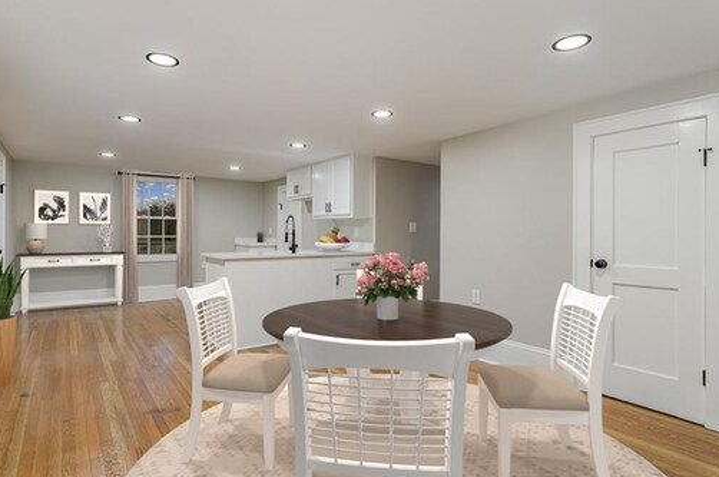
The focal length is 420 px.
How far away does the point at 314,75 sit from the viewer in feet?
8.48

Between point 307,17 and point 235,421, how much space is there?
7.38ft

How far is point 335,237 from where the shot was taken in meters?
5.25

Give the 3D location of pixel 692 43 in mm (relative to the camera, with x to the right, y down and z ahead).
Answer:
(1700, -1002, 2253)

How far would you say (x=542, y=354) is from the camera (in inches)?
141

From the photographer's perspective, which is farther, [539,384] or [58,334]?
[58,334]

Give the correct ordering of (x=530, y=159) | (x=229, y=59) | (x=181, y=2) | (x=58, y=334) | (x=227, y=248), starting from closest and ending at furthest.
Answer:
(x=181, y=2), (x=229, y=59), (x=530, y=159), (x=58, y=334), (x=227, y=248)

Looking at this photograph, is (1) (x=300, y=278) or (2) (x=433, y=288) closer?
(1) (x=300, y=278)

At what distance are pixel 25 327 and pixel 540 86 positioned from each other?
5.80 meters

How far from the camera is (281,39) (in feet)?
6.88

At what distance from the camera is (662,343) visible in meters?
2.89

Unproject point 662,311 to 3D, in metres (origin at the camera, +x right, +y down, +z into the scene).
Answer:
(1.97, 0.47, 2.88)

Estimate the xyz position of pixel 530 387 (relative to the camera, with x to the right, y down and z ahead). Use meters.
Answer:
(0.75, 0.66, 1.92)

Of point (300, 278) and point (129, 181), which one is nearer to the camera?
point (300, 278)

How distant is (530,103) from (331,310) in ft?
7.22

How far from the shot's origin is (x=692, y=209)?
2714mm

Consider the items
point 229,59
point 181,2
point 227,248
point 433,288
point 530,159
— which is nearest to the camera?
point 181,2

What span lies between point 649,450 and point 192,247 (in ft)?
22.0

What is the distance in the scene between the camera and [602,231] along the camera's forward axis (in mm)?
3151

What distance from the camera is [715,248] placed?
2.63 metres

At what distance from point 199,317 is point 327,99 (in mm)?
1811

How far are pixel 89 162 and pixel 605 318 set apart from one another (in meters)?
6.56

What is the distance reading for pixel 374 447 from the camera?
4.12ft
